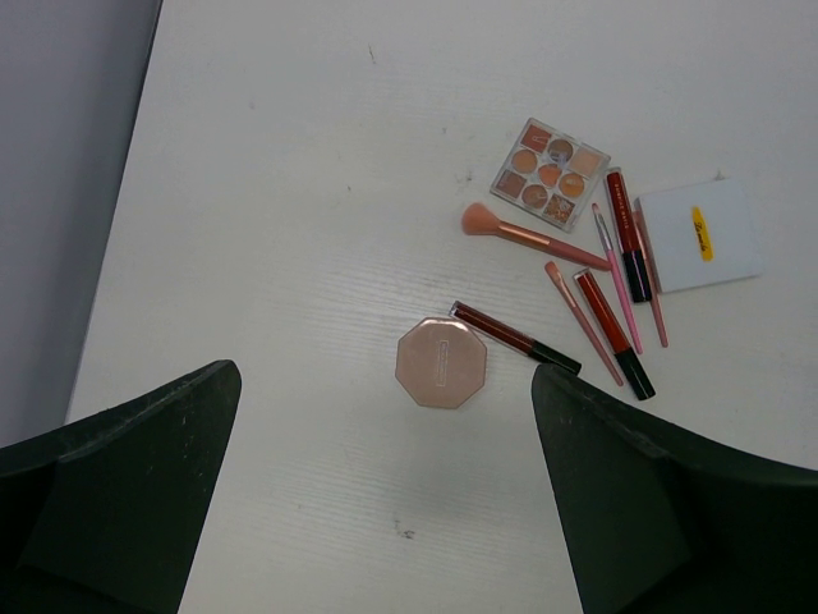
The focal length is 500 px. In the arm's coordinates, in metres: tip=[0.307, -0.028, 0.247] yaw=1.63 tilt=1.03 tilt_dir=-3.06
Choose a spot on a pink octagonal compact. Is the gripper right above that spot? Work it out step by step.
Pink octagonal compact: at (441, 363)
Spot straight below the gripper: (412, 380)
Gap right in the image ≈ 0.021 m
Gap up in the image ≈ 0.011 m
Image right, in the arm's axes = (cos(yaw), sin(yaw)) = (cos(1.63), sin(1.63)) = (-0.059, 0.998)
Image up, in the arm's axes = (-sin(yaw), cos(yaw)) = (-0.998, -0.059)
Move = gap right × image right + gap up × image up = 0.021 × (-0.059, 0.998) + 0.011 × (-0.998, -0.059) = (-0.012, 0.020) m
Target = tip + move = (0.307, -0.028) + (-0.012, 0.020) = (0.295, -0.008) m
Distance to move = √((-0.012)² + 0.020²) = 0.023 m
Lined up (within 0.02 m)? 0.023 ≥ 0.02, so no
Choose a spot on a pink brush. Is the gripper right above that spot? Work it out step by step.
Pink brush: at (518, 233)
Spot straight below the gripper: (412, 380)
Gap right in the image ≈ 0.080 m
Gap up in the image ≈ 0.109 m
Image right, in the arm's axes = (cos(yaw), sin(yaw)) = (cos(1.63), sin(1.63)) = (-0.059, 0.998)
Image up, in the arm's axes = (-sin(yaw), cos(yaw)) = (-0.998, -0.059)
Move = gap right × image right + gap up × image up = 0.080 × (-0.059, 0.998) + 0.109 × (-0.998, -0.059) = (-0.114, 0.073) m
Target = tip + move = (0.307, -0.028) + (-0.114, 0.073) = (0.193, 0.045) m
Distance to move = √((-0.114)² + 0.073²) = 0.135 m
Lined up (within 0.02 m)? 0.135 ≥ 0.02, so no
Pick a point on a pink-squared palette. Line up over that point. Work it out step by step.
Pink-squared palette: at (552, 170)
Spot straight below the gripper: (412, 380)
Gap right in the image ≈ 0.107 m
Gap up in the image ≈ 0.159 m
Image right, in the arm's axes = (cos(yaw), sin(yaw)) = (cos(1.63), sin(1.63)) = (-0.059, 0.998)
Image up, in the arm's axes = (-sin(yaw), cos(yaw)) = (-0.998, -0.059)
Move = gap right × image right + gap up × image up = 0.107 × (-0.059, 0.998) + 0.159 × (-0.998, -0.059) = (-0.165, 0.097) m
Target = tip + move = (0.307, -0.028) + (-0.165, 0.097) = (0.142, 0.069) m
Distance to move = √((-0.165)² + 0.097²) = 0.191 m
Lined up to begin with (within 0.02 m)? 0.191 ≥ 0.02, so no
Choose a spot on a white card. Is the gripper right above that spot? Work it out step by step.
White card: at (701, 234)
Spot straight below the gripper: (412, 380)
Gap right in the image ≈ 0.211 m
Gap up in the image ≈ 0.105 m
Image right, in the arm's axes = (cos(yaw), sin(yaw)) = (cos(1.63), sin(1.63)) = (-0.059, 0.998)
Image up, in the arm's axes = (-sin(yaw), cos(yaw)) = (-0.998, -0.059)
Move = gap right × image right + gap up × image up = 0.211 × (-0.059, 0.998) + 0.105 × (-0.998, -0.059) = (-0.117, 0.204) m
Target = tip + move = (0.307, -0.028) + (-0.117, 0.204) = (0.190, 0.176) m
Distance to move = √((-0.117)² + 0.204²) = 0.235 m
Lined up (within 0.02 m)? 0.235 ≥ 0.02, so no
